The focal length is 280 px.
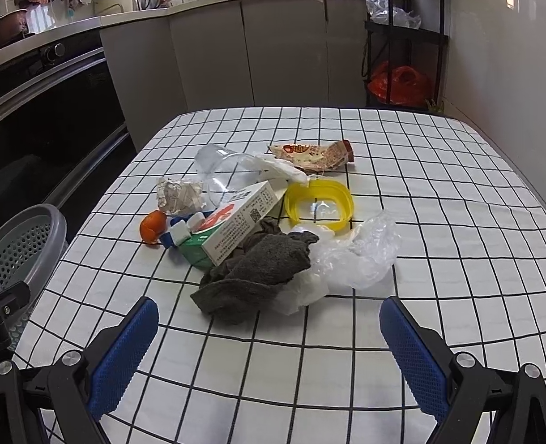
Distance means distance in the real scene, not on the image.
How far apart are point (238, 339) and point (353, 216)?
0.180m

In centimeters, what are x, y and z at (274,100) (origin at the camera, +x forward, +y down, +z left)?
(122.9, -58.2, -0.7)

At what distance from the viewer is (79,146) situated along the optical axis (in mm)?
634

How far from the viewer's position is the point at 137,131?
0.914 meters

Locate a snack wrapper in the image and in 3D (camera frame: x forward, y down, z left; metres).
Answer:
(312,154), at (0.374, -0.094, -0.055)

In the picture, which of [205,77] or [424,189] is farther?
[205,77]

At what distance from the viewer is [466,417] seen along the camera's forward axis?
0.134 feet

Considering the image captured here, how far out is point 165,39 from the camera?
99.2cm

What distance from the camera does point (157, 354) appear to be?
0.645ft

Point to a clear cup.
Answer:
[225, 172]

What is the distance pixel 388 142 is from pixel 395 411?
395 millimetres

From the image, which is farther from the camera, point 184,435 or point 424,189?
point 424,189

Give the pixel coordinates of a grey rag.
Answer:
[254,270]

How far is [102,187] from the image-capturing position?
0.756 m

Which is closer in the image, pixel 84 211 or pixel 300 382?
pixel 300 382

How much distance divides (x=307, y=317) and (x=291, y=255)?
0.068m

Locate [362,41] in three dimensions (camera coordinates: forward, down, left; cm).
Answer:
(96.4, -78.1, -39.0)

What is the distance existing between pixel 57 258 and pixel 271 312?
297 mm

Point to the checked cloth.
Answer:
[446, 238]

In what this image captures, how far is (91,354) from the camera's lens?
0.066 metres

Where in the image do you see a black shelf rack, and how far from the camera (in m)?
(402, 27), 0.620 m

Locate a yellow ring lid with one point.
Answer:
[318,204]

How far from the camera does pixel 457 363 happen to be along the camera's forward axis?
0.061 m
